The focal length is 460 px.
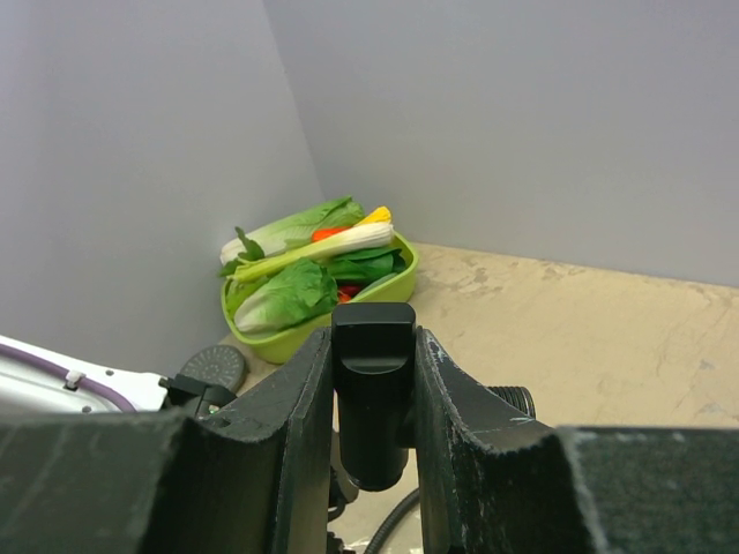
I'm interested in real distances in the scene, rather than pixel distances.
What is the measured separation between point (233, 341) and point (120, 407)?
23.07 inches

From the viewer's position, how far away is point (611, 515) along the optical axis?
30 mm

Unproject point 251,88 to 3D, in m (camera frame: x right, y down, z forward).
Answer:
(-0.251, -0.386, 0.889)

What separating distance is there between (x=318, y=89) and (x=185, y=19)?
0.876 feet

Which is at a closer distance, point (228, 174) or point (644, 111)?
point (644, 111)

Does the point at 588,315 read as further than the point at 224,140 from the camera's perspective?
No

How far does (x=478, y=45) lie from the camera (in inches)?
27.62

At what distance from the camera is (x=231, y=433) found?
0.067 m

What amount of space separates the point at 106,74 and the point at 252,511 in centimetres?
82.6

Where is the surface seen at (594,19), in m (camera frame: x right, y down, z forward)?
(0.287, -0.354, 0.599)

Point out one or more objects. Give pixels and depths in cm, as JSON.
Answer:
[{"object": "black T-shaped fitting", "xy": [372, 392], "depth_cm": 13.2}]

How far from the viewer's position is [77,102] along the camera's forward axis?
0.665m

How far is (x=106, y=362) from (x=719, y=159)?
0.991 m

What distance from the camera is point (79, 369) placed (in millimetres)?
321

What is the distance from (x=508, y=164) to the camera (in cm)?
78.6

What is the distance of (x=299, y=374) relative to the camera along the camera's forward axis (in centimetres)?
10.1

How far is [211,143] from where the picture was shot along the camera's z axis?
846 millimetres

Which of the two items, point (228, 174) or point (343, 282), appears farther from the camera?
point (228, 174)
